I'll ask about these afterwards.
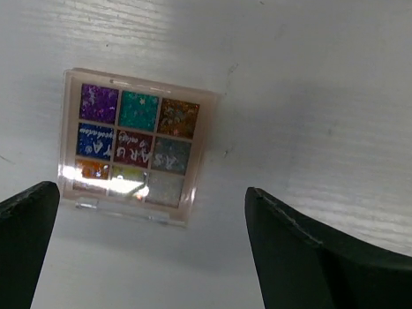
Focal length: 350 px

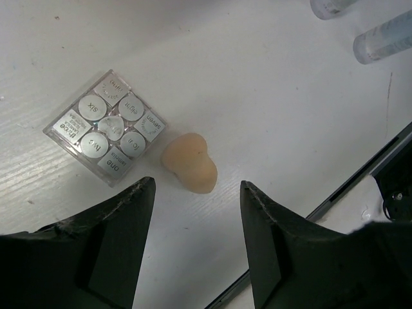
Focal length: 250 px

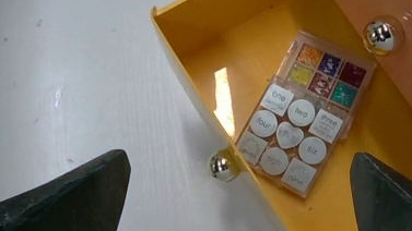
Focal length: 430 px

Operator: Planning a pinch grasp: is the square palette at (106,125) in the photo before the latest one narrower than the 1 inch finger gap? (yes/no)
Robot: No.
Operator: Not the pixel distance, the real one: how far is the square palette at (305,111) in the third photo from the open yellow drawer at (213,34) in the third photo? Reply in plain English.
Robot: About 4.0 inches apart.
